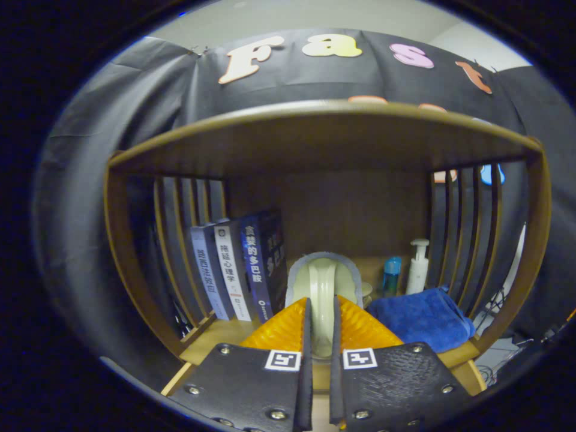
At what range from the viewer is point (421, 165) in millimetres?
324

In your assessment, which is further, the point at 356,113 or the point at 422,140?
the point at 422,140

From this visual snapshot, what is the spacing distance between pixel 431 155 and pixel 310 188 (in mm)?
295

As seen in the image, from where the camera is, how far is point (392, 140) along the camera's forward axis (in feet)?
0.60

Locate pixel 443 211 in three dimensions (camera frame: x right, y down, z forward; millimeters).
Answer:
(386, -18, 383)

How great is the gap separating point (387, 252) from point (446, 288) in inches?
7.54

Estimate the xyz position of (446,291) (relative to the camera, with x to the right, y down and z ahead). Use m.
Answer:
(0.326, 0.185, 0.283)

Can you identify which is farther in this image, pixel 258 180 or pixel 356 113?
pixel 258 180

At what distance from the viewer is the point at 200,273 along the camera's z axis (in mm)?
363

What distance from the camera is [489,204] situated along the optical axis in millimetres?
410

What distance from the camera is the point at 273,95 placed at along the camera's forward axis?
1.714 ft

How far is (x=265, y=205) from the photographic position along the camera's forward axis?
499mm

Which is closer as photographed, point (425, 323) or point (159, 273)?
point (425, 323)

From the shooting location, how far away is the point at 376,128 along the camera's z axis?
0.15 meters

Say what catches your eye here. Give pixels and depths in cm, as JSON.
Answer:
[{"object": "small blue bottle", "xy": [391, 275], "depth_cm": 35.9}, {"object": "folded blue towel", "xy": [421, 318], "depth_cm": 24.0}, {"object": "wooden shelf", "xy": [319, 129], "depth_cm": 16.8}, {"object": "tabletop", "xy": [217, 336], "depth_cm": 31.8}, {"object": "white pump bottle", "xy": [418, 267], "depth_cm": 35.3}]

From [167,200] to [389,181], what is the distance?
70.2cm

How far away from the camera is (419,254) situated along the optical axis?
1.173 ft

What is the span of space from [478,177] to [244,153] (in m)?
0.38
